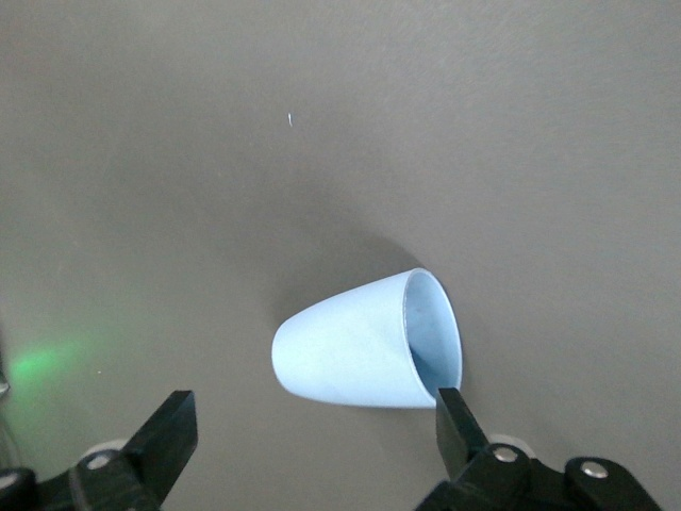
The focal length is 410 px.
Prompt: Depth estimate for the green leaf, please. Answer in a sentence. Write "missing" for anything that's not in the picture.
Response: missing

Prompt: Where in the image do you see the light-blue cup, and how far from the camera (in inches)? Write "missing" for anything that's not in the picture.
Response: [351, 345], 8.9 inches

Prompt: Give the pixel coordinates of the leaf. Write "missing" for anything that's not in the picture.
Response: missing

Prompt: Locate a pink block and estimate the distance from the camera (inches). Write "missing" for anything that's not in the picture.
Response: missing

